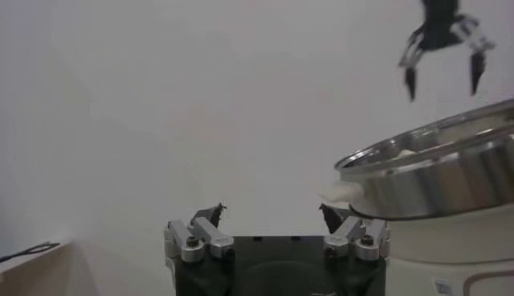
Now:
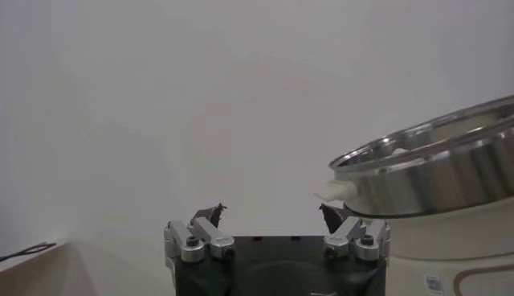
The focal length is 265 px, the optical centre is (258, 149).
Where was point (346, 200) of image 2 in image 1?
[352, 202]
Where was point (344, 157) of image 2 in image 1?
[350, 158]
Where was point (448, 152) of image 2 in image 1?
[457, 154]
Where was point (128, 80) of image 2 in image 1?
[131, 80]
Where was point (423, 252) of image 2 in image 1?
[431, 255]
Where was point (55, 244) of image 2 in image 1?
[58, 244]
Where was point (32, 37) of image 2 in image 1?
[37, 37]
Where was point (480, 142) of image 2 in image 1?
[490, 144]
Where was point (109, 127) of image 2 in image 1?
[113, 127]
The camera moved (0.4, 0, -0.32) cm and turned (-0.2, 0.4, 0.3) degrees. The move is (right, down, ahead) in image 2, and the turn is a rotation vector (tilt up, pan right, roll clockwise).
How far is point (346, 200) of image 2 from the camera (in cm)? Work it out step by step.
In image 1: (352, 202)
Lens distortion: small
Corrected for the turn = (352, 202) rotated by (0.2, -0.4, -0.3) degrees = (350, 200)
Shift in x = 350 - 346 = 4 px, too small to triangulate
Depth ≈ 38.4 cm
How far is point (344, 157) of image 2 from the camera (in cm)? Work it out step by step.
In image 1: (350, 158)
Lens distortion: small
Corrected for the turn = (350, 158) rotated by (0.2, -0.4, -0.3) degrees = (348, 157)
Shift in x = 348 - 344 = 4 px, too small to triangulate
Depth ≈ 48.7 cm
